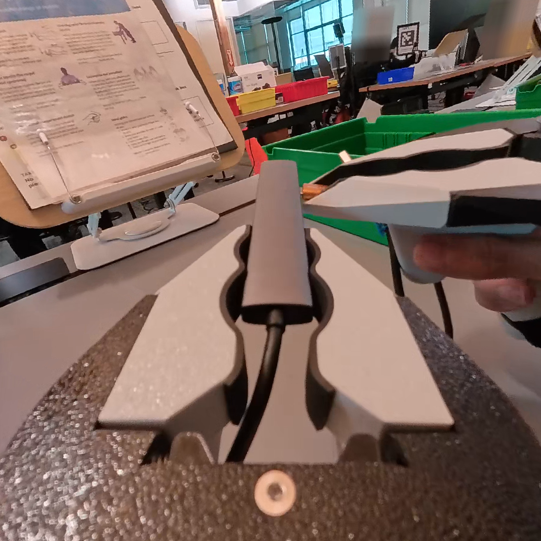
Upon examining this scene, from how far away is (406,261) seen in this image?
0.161m

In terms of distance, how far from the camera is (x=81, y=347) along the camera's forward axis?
1.033 feet

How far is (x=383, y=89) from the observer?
3197mm

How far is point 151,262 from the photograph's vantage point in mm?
455

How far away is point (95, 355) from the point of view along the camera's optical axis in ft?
0.256

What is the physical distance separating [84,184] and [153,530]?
424 millimetres

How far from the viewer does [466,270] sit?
0.482 ft

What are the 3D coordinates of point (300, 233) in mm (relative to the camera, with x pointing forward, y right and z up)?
(123, 12, 14)

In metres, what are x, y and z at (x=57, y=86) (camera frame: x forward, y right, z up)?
(0.407, -0.259, 0.225)

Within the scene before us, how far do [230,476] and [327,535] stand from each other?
0.053 feet

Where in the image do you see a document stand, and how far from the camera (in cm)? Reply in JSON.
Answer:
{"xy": [225, 155], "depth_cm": 50.3}

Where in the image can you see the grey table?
(523, 405)

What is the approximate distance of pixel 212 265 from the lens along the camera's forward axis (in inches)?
4.30

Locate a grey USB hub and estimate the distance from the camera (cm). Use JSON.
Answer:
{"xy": [276, 196], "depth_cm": 14.5}

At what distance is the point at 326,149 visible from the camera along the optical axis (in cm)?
54.3

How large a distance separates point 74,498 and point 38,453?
0.012 m

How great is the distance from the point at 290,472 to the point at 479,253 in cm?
13.1
